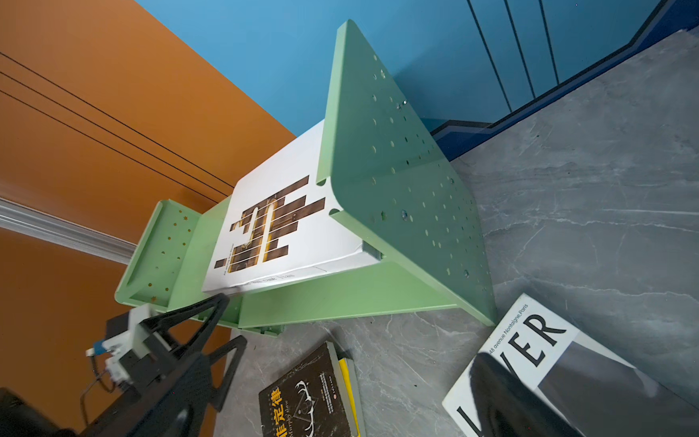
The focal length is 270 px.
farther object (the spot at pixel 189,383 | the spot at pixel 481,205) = spot at pixel 481,205
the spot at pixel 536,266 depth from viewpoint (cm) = 39.0
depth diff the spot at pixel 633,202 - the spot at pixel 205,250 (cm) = -13.2
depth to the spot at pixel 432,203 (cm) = 29.4
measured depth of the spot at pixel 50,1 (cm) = 32.1
